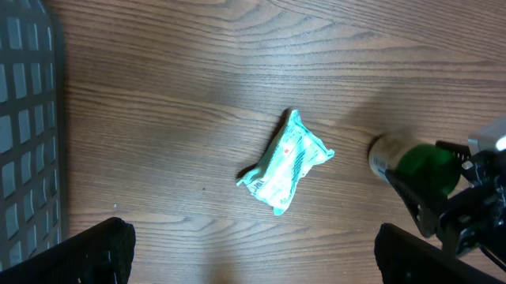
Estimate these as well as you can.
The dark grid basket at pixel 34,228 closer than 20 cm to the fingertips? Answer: no
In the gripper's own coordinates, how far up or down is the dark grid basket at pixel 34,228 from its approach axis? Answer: Shift 10.3 cm down.
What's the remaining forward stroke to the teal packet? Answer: 20.6 cm from the fingertips.
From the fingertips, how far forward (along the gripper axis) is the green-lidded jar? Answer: 19.2 cm along the approach axis.
